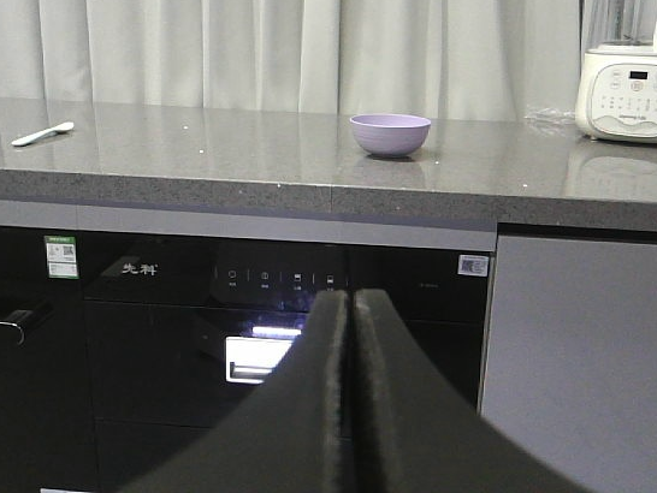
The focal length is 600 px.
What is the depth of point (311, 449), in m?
0.07
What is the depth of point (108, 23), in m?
1.41
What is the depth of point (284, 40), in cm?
139.0
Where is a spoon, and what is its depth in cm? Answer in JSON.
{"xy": [66, 126], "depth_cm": 108.2}
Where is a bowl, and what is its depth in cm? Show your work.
Pixel: (384, 135)
Opposite edges: (354, 135), (426, 135)
Size in the image = 426 - 354 = 72 px
Actual size ≈ 11.4 cm
Depth = focal length * actual size / size in the image = 600 * 11.4 / 72 = 95.0 cm
